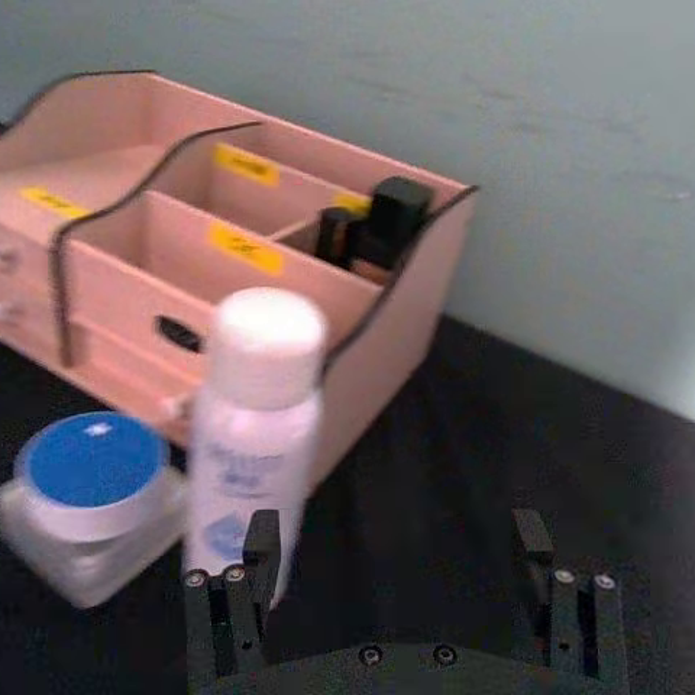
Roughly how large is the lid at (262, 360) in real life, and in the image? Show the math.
True span ≈ 4.0 cm
Edge pixels: (255, 409), (275, 288)
Span in pixels = sqrt((275 - 255)^2 + (409 - 288)^2) = 123 px
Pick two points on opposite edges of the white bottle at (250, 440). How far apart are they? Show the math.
True span ≈ 4.2 cm
Edge pixels: (193, 430), (314, 453)
Span in pixels = sqrt((314 - 193)^2 + (453 - 430)^2) = 123 px
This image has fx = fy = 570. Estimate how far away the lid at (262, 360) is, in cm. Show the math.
Distance = focal length * true span / span in pixels = 570 * 4.0 / 123 = 18.5 cm
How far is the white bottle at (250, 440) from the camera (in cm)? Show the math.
Distance = focal length * true span / span in pixels = 570 * 4.2 / 123 = 19.5 cm
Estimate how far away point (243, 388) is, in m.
0.175
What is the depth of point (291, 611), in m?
0.258
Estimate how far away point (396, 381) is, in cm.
38.2
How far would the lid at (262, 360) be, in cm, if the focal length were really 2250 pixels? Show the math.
Distance = focal length * true span / span in pixels = 2250 * 4.0 / 123 = 73.2 cm
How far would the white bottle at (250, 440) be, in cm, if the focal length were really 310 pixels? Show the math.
Distance = focal length * true span / span in pixels = 310 * 4.2 / 123 = 10.6 cm
